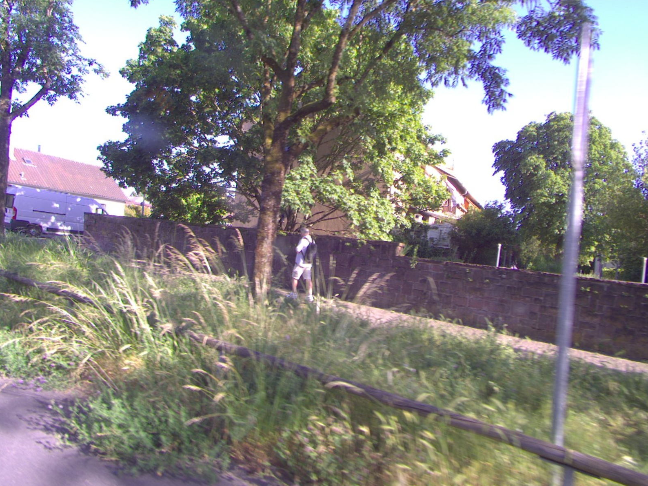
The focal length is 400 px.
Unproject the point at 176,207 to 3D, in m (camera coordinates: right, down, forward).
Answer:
(-6.44, -1.50, 17.66)

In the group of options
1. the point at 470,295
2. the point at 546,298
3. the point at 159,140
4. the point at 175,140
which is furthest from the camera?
the point at 175,140

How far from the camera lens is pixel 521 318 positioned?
26.5 ft

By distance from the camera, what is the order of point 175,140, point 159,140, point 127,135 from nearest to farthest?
point 159,140 → point 175,140 → point 127,135

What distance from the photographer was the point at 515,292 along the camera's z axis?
8184 mm

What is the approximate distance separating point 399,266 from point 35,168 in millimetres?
34881

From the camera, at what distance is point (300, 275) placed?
9829 mm

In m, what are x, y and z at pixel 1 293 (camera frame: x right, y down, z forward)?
(-4.30, 0.65, 5.38)

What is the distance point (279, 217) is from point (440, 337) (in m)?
2.94

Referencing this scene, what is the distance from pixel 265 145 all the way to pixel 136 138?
8837 millimetres

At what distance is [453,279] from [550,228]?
115 feet

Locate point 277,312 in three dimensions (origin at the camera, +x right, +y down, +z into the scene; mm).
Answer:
(-688, 996, 5947)

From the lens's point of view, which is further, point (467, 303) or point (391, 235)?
point (391, 235)

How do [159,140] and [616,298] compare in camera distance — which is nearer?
[616,298]

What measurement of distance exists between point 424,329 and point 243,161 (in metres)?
7.53

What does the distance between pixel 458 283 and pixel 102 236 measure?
544 inches

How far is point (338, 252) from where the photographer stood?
34.0ft

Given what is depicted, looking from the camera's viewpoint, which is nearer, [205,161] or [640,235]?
[205,161]

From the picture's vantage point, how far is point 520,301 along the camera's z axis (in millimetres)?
8097

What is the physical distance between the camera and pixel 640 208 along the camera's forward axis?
17920 millimetres

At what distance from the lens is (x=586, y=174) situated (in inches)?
99.9

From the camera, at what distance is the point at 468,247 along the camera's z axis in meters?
17.8

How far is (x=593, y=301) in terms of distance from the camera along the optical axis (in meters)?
7.46
